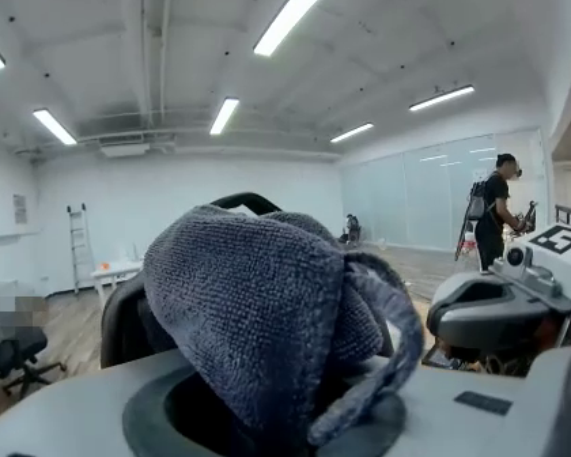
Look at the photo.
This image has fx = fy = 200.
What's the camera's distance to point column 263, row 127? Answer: The camera is 4.88 m from point column 263, row 127.
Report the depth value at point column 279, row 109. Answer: 4.60 m or so.
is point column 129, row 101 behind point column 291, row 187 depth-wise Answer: No
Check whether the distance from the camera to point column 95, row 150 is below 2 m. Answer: No
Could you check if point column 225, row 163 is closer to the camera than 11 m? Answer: Yes
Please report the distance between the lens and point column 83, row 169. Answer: Roughly 3.10 m.
